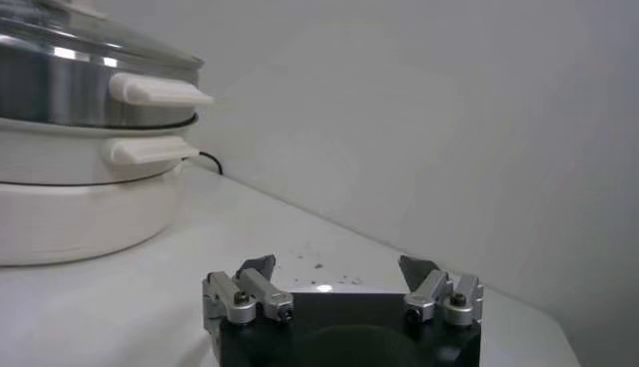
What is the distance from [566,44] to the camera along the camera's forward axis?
0.427 m

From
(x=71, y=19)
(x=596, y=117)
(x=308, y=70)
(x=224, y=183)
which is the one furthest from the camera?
(x=224, y=183)

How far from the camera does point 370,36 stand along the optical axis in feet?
1.702

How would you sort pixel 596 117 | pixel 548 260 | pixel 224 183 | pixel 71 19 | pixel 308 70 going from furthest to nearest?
pixel 224 183 > pixel 308 70 > pixel 548 260 > pixel 596 117 > pixel 71 19

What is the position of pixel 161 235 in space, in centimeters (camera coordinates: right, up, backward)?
(-21.0, -6.6, -42.2)

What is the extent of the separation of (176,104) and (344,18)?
344 millimetres

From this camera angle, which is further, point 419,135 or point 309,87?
point 309,87

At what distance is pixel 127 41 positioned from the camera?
286 millimetres

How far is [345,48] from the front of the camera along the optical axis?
53.8 centimetres

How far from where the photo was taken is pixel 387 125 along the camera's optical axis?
536 mm

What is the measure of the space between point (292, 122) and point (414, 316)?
494mm

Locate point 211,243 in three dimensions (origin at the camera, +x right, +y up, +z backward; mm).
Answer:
(-150, -79, -438)

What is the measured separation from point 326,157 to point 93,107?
0.371 meters

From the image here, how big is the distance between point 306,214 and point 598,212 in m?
0.444

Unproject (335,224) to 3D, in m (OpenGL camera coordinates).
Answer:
(0.023, -0.073, -0.597)

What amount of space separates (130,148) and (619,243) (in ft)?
2.029

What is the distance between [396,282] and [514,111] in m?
0.297

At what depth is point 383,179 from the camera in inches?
21.90

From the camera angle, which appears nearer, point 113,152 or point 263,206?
point 113,152

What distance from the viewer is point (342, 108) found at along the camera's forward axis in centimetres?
55.9

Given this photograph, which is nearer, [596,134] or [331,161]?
[596,134]

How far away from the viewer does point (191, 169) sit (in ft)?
2.200

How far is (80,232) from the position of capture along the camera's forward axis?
31.8cm
